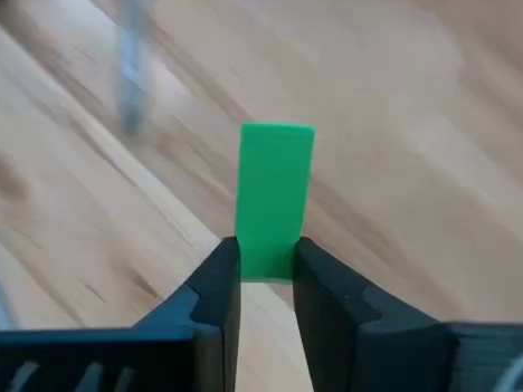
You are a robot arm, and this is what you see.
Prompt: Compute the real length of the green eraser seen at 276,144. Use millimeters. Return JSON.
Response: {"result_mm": 44}

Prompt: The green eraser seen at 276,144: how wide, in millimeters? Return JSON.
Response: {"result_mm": 19}

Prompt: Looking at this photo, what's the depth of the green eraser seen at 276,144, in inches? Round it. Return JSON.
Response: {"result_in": 4}

